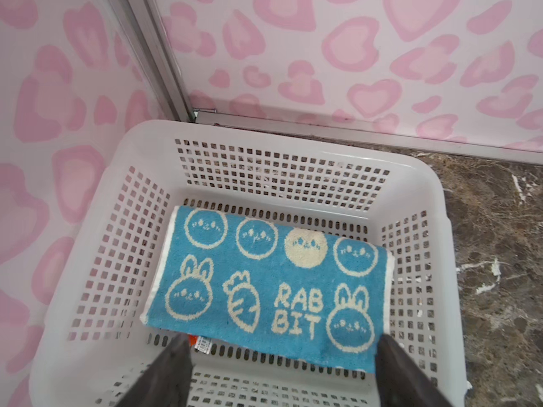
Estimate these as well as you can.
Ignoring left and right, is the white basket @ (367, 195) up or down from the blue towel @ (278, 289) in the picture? up
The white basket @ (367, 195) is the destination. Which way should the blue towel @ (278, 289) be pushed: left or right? right
